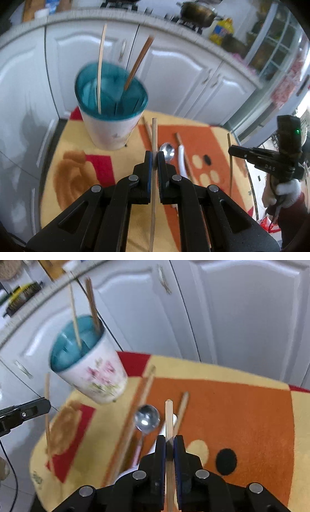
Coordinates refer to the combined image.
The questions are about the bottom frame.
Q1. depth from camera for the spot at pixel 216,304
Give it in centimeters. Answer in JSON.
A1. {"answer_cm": 46.0}

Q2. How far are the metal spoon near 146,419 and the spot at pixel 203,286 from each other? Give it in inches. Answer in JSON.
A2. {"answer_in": 16.4}

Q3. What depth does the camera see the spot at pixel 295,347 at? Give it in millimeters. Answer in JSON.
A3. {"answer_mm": 401}

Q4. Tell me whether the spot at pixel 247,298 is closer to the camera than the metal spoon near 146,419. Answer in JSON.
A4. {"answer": false}

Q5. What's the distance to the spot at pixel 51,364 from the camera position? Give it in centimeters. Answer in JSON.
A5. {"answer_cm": 26.8}

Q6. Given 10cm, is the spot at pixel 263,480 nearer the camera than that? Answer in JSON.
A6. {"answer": false}

